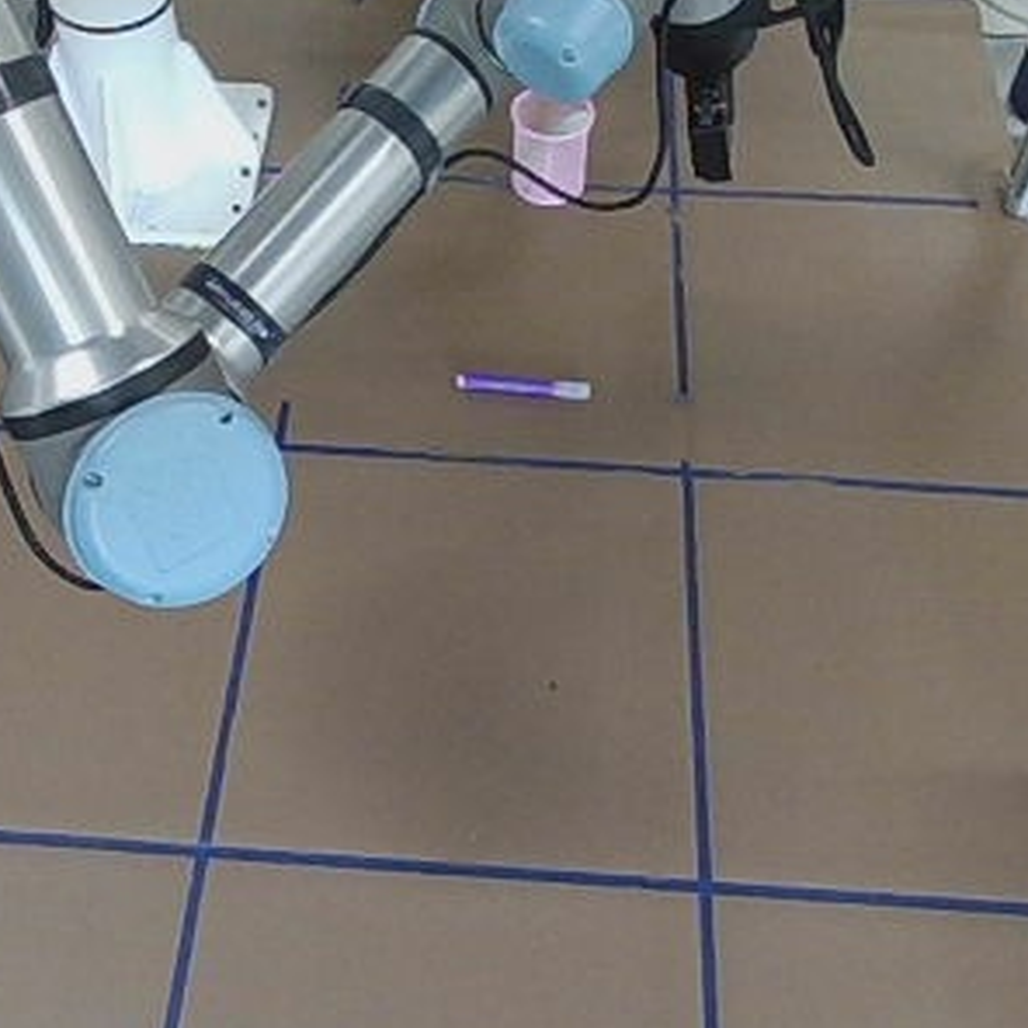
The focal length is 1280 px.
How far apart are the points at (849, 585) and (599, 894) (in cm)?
37.5
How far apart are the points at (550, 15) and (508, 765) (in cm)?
59.6
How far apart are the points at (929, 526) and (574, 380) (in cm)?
36.7
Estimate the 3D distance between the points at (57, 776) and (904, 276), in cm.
100.2
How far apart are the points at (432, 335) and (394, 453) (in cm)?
16.1
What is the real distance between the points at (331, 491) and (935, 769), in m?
0.588
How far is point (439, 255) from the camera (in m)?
1.402
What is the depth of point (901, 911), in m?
0.997
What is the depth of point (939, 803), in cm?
104.9
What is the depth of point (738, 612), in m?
1.150
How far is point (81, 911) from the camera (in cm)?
99.8
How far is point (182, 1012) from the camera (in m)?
0.955
